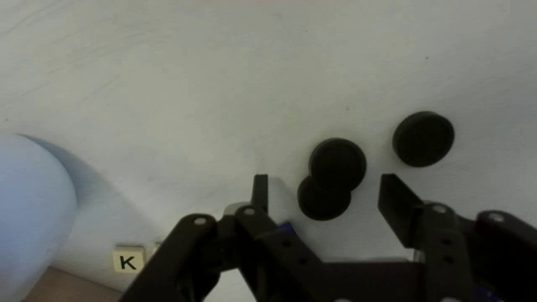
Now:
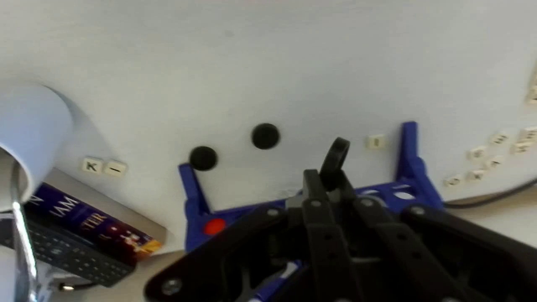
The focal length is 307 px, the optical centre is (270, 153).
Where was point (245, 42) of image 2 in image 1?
out of view
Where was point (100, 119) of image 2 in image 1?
[122, 176]
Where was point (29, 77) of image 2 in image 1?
out of view
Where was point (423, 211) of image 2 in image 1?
on the gripper
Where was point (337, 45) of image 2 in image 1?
out of view
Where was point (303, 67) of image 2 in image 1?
out of view
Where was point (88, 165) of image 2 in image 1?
[122, 261]
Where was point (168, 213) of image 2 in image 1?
out of view
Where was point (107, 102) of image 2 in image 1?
[125, 142]
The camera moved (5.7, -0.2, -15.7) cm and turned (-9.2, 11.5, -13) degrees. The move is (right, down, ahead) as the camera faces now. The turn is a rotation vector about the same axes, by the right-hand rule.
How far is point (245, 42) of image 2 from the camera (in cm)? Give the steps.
Match in image 1: out of view, so can't triangulate
Depth ~ 27.5 cm
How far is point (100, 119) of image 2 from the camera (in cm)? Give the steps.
Match in image 1: (122, 176)
Lens distortion: small
Corrected for the turn = (122, 176) rotated by (9.2, -11.5, 13) degrees = (39, 80)
Shift in x = 39 - 100 = -61 px
Pixels from centre = 39 - 270 = -231 px
Depth = (focal length * move right - pixels from centre * move ahead) / shift = (307 * 5.7 - (-231) * (-15.7)) / (-61) = (1749.9 - 3626.7) / (-61) = -1876.8 / (-61) = 30.8 cm
